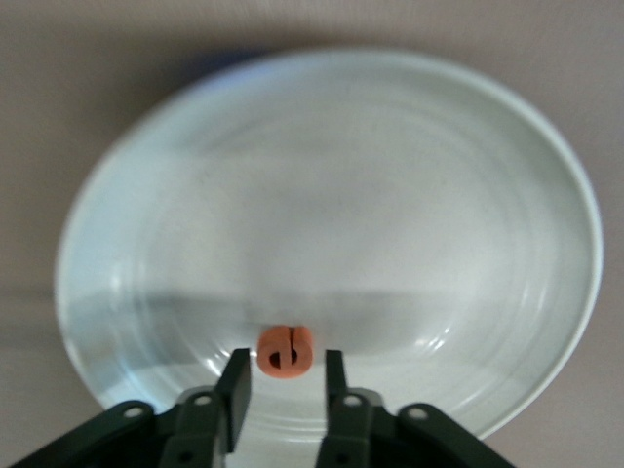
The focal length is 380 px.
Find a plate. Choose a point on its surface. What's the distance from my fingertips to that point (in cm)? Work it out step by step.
Where the fingertips would meet: at (289, 372), depth ≈ 16.4 cm
Plate: at (375, 199), depth ≈ 14.2 cm
Ahead = object depth − fingertip depth = 14.2 − 16.4 = -2.2 cm
Right of the fingertips ≈ 3.4 cm
Down from the fingertips ≈ -7.3 cm
Distance = √(ahead² + right² + down²) = √((-2.2)² + 3.4² + (-7.3)²) = 8.3 cm
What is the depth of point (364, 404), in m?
0.115
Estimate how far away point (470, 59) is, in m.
0.125
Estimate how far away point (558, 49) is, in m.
0.125
